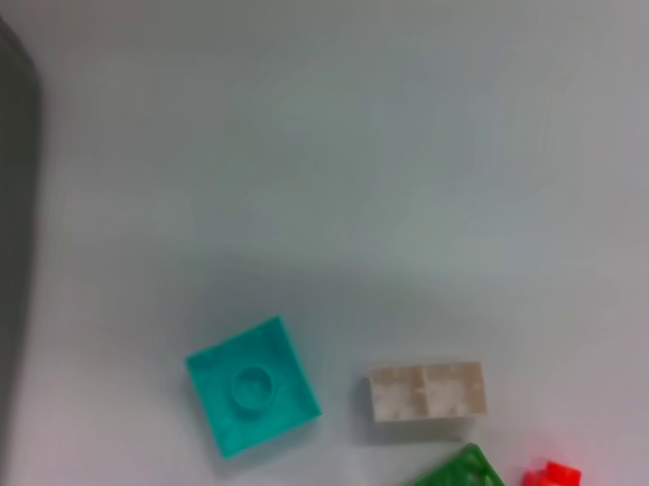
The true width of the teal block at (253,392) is 0.031 m.
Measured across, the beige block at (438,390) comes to 0.014 m.
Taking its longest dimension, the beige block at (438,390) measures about 0.031 m.
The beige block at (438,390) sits 0.194 m from the camera.
